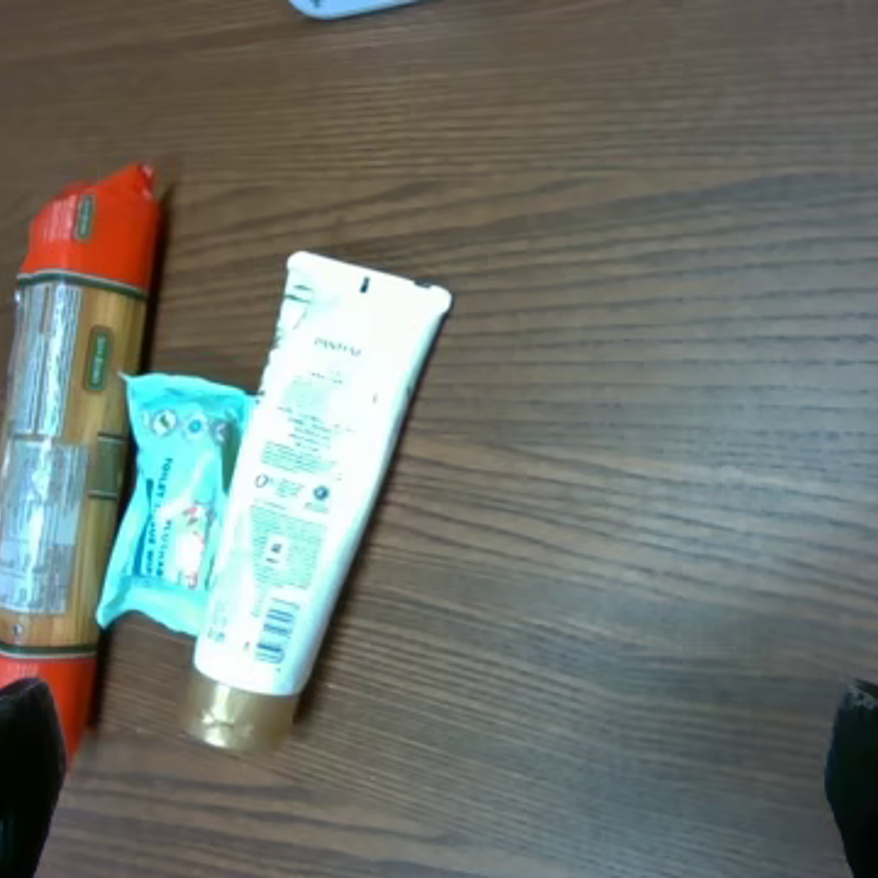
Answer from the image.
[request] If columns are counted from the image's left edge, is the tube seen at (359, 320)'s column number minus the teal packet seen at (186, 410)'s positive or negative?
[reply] positive
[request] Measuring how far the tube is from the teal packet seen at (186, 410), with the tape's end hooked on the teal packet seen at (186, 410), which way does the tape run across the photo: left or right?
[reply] right
